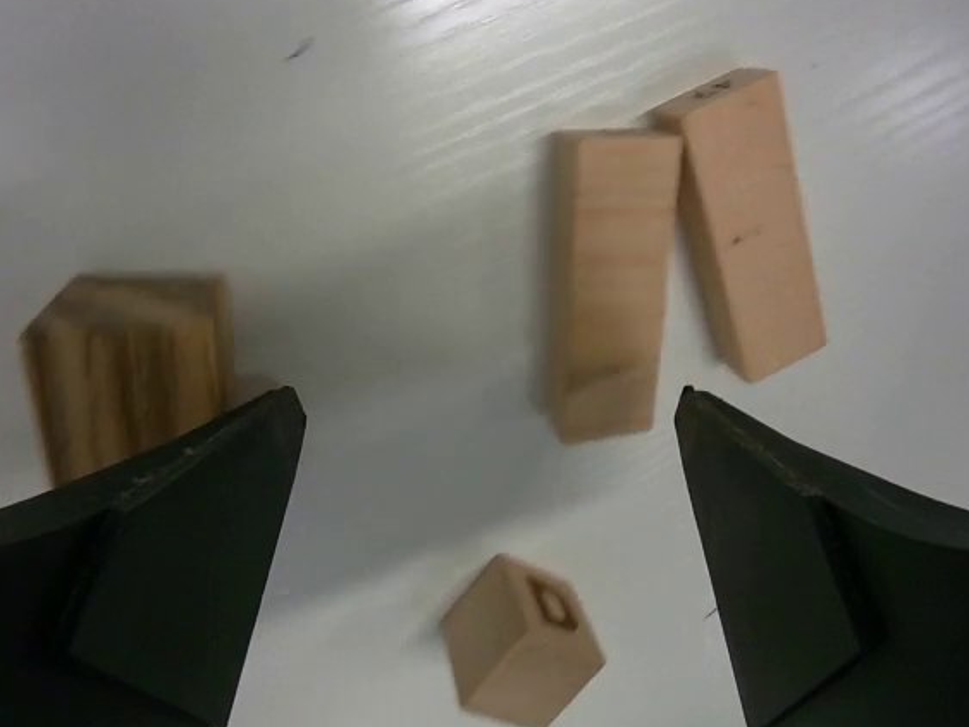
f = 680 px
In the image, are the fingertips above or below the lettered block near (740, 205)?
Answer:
below
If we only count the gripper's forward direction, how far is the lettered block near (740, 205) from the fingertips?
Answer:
0.04 metres
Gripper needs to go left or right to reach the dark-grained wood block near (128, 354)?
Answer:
left
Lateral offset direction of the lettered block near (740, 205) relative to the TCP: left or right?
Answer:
right
